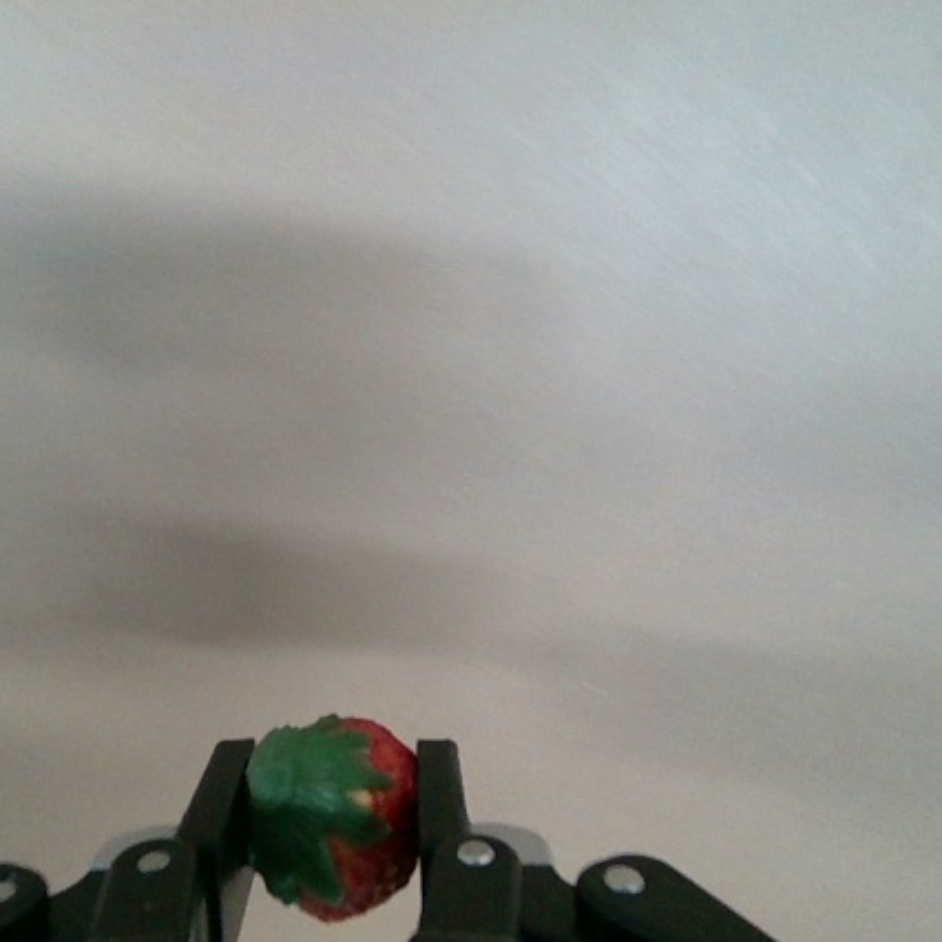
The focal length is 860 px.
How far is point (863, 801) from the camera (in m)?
0.256
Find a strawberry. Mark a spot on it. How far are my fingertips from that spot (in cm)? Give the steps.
Where the fingertips would meet: pixel (336, 786), depth ≈ 16.4 cm
Strawberry: pixel (335, 779), depth ≈ 13.6 cm
Forward = object depth - fingertip depth = 13.6 - 16.4 = -2.8 cm
Right of the fingertips ≈ 0.2 cm
Down from the fingertips ≈ -1.1 cm
Straight-line distance = √(forward² + right² + down²) = √((-2.8)² + 0.2² + (-1.1)²) = 3.0 cm
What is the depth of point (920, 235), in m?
0.207
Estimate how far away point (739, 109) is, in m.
0.201
